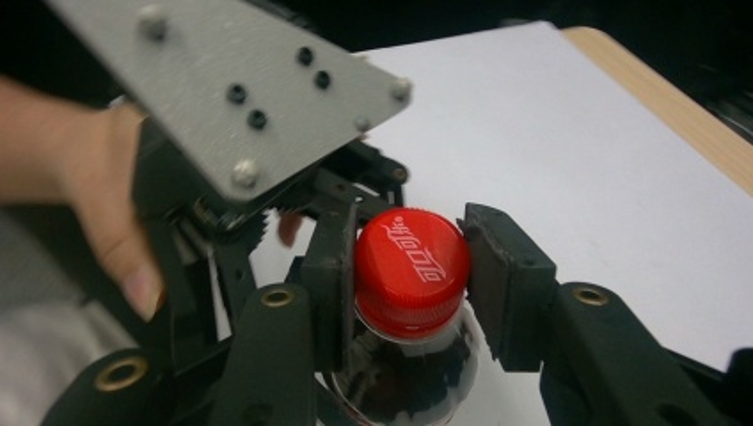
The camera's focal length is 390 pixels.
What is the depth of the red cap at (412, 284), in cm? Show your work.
Physical size ≈ 3.1 cm
Opposite edges: (412, 210), (412, 338)
Size in pixels = 338 − 210 = 128 px
Depth = focal length × physical size ÷ size in pixels = 390 × 3.1 ÷ 128 = 9.4 cm
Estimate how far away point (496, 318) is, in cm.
7.9
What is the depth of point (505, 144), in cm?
40.5
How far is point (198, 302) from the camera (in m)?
0.124
